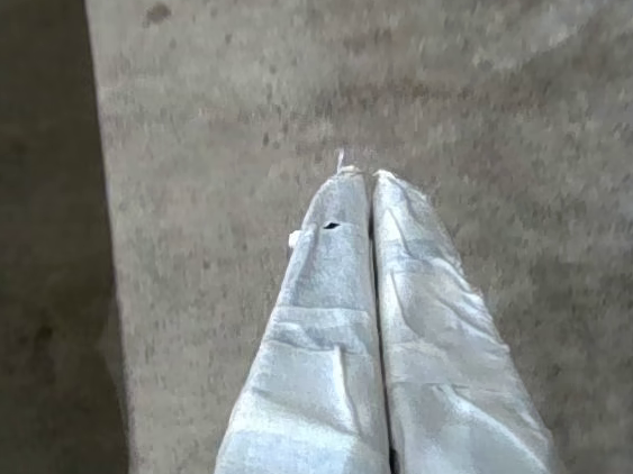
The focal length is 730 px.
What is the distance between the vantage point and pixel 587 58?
2.323 ft

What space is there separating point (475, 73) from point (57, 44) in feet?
1.346

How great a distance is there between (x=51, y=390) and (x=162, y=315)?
117 millimetres

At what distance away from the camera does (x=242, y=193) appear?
67.8 cm

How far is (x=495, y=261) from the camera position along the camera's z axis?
0.665 metres

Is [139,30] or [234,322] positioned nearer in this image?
[234,322]

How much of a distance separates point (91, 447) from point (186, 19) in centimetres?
41.5

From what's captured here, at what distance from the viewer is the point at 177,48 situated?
71.0 centimetres

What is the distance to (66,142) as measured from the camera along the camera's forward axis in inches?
27.07

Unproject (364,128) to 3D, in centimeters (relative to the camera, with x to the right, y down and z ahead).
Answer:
(4.5, -10.3, 69.2)

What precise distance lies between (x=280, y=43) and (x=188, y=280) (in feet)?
0.818

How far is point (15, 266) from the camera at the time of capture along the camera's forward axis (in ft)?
2.166

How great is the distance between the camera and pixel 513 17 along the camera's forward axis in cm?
71.8

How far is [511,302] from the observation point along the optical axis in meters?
0.656

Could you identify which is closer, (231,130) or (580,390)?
(580,390)

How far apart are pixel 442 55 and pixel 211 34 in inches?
8.94

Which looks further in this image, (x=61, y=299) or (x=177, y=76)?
(x=177, y=76)

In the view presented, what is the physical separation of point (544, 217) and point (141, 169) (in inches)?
14.91

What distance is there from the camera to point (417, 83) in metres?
0.702

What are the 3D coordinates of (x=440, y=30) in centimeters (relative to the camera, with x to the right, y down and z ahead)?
(12.1, -20.2, 71.4)

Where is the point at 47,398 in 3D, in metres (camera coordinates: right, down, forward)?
(-0.238, 0.143, 0.635)
